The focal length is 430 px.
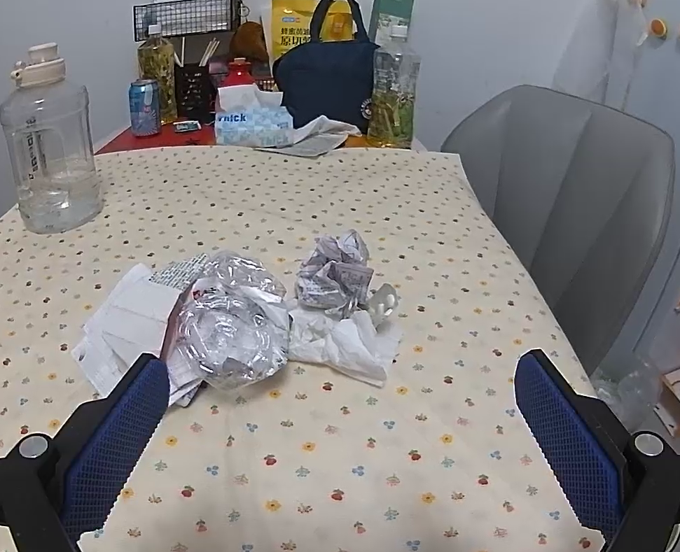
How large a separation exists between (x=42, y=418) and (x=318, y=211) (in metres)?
0.39

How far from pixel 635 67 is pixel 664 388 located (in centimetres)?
100.9

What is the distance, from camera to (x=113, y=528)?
19.0cm

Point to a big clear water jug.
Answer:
(49, 151)

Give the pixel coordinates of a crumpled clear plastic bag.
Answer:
(231, 322)

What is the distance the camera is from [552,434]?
0.09m

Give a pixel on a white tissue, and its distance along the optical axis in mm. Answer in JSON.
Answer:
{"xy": [350, 343], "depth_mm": 298}

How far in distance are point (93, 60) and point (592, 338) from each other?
1.37 metres

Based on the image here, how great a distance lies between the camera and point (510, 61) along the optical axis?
1.08 meters

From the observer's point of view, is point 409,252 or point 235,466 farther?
point 409,252

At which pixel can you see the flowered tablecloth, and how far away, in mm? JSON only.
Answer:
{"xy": [340, 487], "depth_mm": 234}

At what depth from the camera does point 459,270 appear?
437 mm

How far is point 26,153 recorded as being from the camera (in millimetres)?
391

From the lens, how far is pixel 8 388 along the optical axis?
254mm

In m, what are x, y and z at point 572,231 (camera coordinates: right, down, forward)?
(0.413, -0.072, 0.685)

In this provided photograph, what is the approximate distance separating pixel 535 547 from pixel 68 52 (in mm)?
1421

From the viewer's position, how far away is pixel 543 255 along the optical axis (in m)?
0.74

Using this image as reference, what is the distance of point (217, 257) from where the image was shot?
299 millimetres

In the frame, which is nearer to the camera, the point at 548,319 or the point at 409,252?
the point at 548,319

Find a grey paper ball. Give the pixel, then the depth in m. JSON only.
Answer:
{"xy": [334, 270], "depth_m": 0.333}

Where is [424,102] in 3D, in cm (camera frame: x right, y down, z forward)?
(24.1, -49.1, 114.2)

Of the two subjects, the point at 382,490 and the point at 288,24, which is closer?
the point at 382,490

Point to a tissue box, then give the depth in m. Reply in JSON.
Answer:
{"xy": [252, 123], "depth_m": 0.702}
